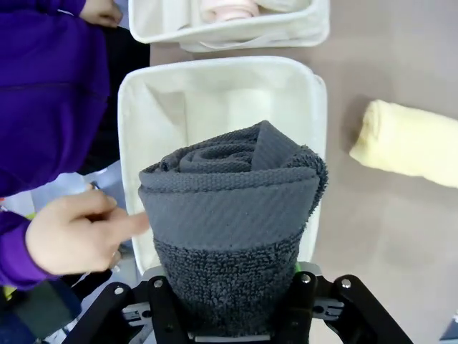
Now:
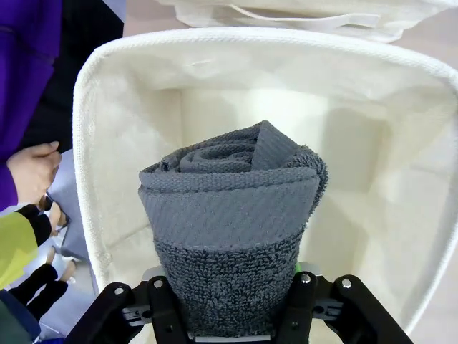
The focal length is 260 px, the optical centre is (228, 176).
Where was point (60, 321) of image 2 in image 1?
hidden
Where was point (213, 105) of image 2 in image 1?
[205, 101]
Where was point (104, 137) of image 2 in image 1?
[135, 117]
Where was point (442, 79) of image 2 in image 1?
[287, 65]
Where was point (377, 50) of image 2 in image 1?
[241, 61]
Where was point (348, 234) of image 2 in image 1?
hidden
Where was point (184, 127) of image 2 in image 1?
[188, 115]
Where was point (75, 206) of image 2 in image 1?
[123, 199]
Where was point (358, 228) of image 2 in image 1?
hidden
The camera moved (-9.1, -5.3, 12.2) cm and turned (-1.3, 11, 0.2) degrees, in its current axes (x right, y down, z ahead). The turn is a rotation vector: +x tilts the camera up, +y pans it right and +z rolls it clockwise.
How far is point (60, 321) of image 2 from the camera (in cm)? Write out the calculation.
Match in image 1: hidden, so can't triangulate
Depth ≈ 184.7 cm
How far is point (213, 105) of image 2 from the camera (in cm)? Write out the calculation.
Match in image 1: (205, 101)
Lens distortion: small
Without the rotation = (205, 101) rotated by (1.3, -11, -0.2) degrees = (153, 92)
Disparity in x = 153 − 213 = -60 px
Pixels from centre = 153 − 228 = -75 px
Depth = (focal length × move right − pixels from centre × move ahead) / disparity = (260 × (-9.1) − (-75) × 12.2) / (-60) = (-2366 − (-915)) / (-60) = -1451 / (-60) = 24.2 cm
